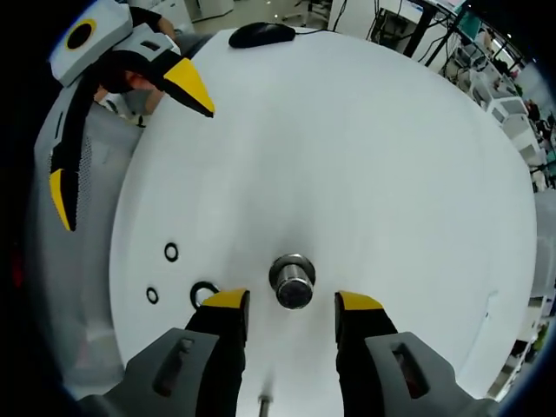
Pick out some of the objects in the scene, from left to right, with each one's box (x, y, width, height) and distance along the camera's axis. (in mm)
black rubber ring: [190, 281, 30, 29], 149 mm
metal cylinder: [269, 254, 46, 55], 89 mm

